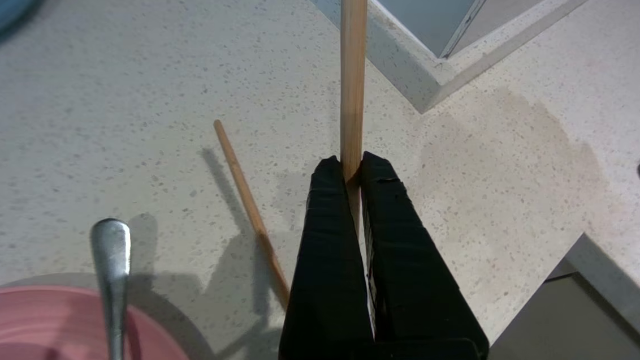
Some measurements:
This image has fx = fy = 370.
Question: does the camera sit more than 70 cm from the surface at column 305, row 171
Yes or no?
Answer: no

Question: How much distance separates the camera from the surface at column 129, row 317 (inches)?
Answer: roughly 8.1 in

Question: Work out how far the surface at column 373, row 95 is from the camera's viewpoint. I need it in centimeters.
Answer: roughly 31.3 cm

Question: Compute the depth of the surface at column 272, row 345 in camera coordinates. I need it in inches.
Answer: roughly 8.6 in

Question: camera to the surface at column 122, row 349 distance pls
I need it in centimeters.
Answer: roughly 19.2 cm

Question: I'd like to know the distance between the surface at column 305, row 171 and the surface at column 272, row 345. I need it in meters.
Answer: roughly 0.119 m

